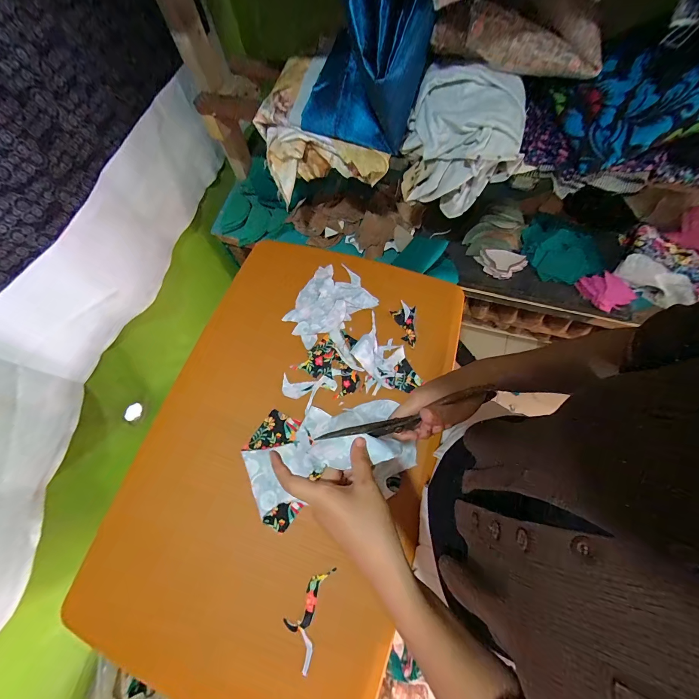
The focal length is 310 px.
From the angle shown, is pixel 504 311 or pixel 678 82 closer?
pixel 678 82

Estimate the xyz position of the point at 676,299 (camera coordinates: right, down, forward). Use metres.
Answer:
(0.696, -0.107, 0.661)

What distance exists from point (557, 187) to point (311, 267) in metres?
0.469

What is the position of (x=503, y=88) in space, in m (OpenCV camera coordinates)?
(0.234, -0.395, 0.472)

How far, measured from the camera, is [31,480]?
0.565m

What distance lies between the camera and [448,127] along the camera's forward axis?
19.03 inches

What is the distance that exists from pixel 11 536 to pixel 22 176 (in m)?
0.585

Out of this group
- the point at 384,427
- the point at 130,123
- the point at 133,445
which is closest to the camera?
the point at 384,427

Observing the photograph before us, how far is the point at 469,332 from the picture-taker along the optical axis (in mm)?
1300

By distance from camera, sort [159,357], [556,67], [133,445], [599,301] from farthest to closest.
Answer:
[159,357], [133,445], [599,301], [556,67]

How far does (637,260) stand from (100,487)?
4.205 feet

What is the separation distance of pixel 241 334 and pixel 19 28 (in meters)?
0.529

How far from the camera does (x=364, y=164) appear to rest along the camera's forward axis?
21.41 inches

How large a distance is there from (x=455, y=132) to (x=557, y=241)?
421mm

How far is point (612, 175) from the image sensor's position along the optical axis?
48.8 cm

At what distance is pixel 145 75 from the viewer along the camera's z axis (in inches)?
24.15

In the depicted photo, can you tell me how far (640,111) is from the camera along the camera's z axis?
43.8 cm

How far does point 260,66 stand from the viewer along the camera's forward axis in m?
0.723

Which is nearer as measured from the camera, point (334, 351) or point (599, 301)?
point (334, 351)

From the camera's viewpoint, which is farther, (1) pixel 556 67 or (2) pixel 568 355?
(1) pixel 556 67

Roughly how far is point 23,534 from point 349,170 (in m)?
0.865

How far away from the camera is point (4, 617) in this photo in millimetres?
540

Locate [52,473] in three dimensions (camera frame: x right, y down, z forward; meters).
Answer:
(-0.578, 0.243, 0.605)
